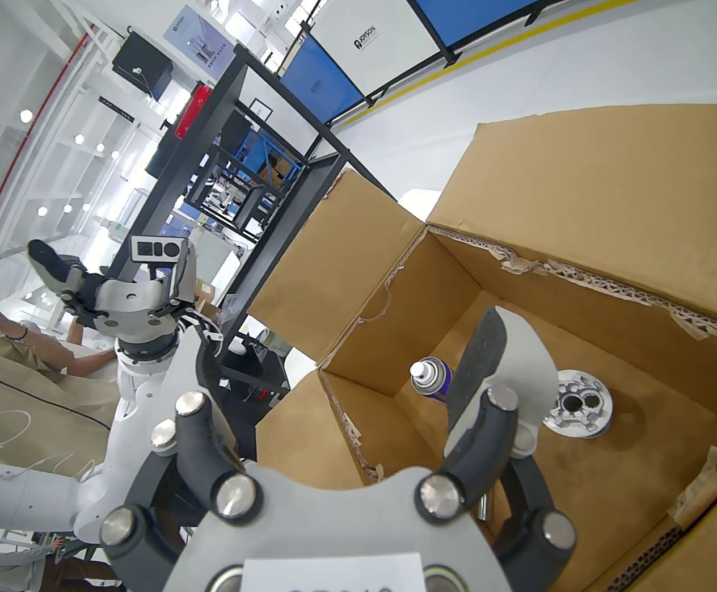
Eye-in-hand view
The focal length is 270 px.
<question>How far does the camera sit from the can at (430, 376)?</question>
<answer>30.0 cm.</answer>
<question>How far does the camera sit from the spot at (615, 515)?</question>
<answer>21.8 cm.</answer>
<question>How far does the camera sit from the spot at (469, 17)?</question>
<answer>190.9 cm.</answer>
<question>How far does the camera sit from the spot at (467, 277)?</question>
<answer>39.7 cm.</answer>
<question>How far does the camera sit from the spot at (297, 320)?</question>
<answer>36.1 cm.</answer>
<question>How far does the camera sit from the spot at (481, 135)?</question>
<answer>30.6 cm.</answer>
